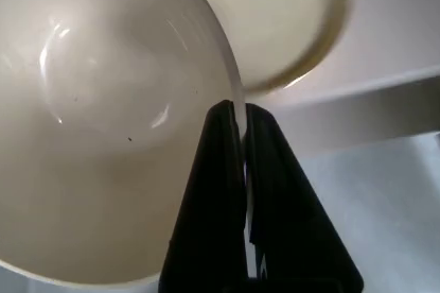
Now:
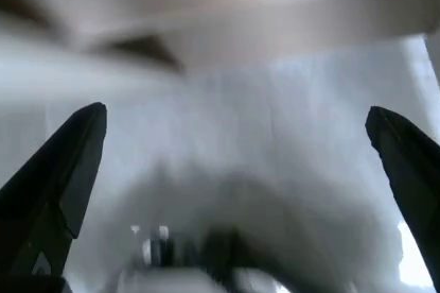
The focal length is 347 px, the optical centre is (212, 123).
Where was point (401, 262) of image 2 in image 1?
out of view
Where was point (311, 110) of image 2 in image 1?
hidden
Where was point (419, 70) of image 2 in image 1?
[433, 166]
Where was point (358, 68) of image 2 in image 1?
[368, 166]
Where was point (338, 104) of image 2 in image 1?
[352, 206]
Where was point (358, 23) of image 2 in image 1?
[365, 122]
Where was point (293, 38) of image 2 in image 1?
[298, 139]
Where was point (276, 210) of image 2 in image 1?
out of view
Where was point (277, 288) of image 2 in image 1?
out of view
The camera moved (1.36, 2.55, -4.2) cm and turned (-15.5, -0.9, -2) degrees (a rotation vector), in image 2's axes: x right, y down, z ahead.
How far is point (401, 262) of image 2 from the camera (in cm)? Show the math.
Same point in image 1: out of view, so can't triangulate
Depth by eye ≈ 67.6 cm
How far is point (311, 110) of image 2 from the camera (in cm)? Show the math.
Same point in image 1: hidden, so can't triangulate
Depth by eye ≈ 71.2 cm
